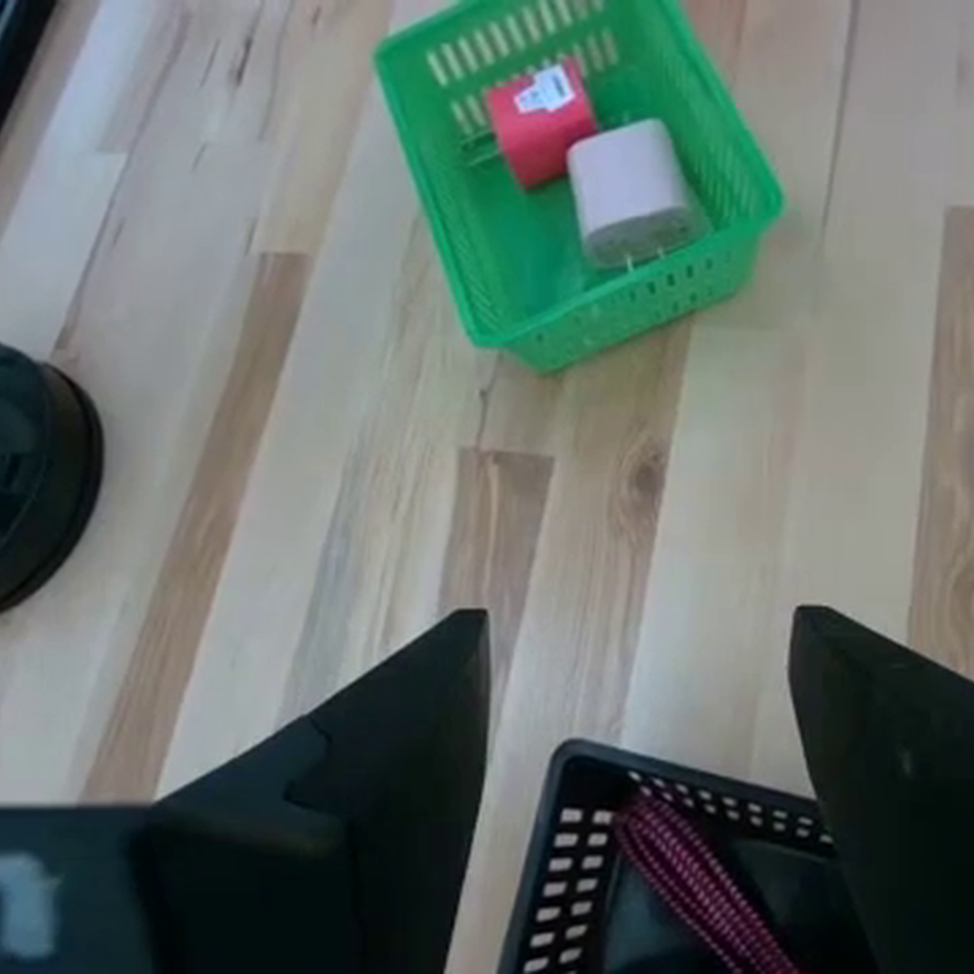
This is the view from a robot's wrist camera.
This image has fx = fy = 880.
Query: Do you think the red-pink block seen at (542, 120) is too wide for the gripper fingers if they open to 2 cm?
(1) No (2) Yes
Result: (2)
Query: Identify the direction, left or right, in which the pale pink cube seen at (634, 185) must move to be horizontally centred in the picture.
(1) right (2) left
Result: (2)
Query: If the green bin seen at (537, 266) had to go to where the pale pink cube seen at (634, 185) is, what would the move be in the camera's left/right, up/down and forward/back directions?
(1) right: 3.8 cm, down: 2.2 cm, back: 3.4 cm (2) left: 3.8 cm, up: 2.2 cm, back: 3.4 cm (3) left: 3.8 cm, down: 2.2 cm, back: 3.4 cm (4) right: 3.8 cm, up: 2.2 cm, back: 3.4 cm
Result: (4)
